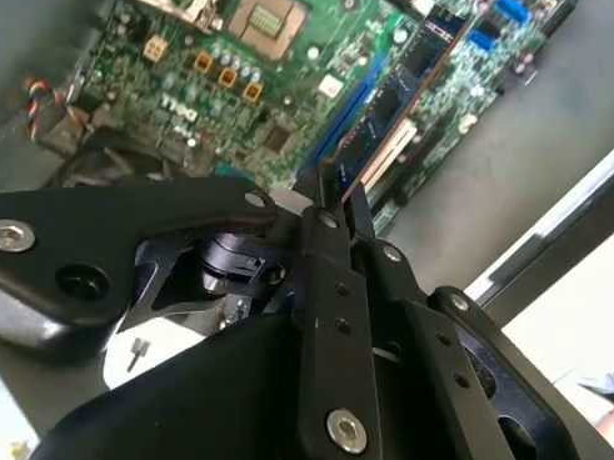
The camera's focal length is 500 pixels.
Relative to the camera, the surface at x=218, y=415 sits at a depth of 6.7 centimetres.
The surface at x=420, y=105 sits 34.0 centimetres from the camera.
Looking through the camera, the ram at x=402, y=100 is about 13.5 centimetres away.
